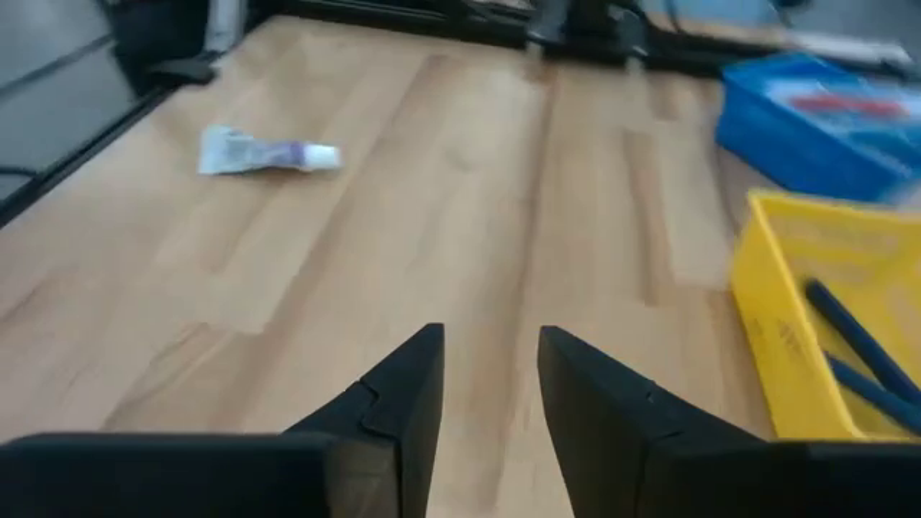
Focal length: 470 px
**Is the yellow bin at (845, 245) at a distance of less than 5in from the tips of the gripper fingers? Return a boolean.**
False

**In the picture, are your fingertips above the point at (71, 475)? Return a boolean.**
True

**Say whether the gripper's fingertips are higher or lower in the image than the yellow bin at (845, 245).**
Lower

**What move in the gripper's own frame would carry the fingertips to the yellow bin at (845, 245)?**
8.9in right; 1.3in down; 6.8in forward

